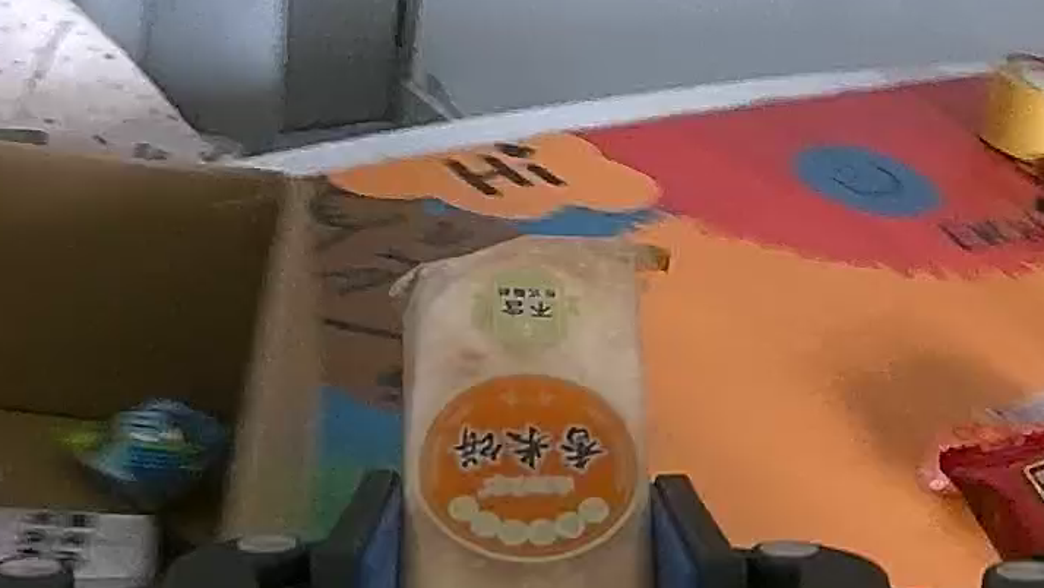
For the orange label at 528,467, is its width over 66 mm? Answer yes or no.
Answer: No
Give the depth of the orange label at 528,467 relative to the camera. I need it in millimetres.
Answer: Approx. 147 mm
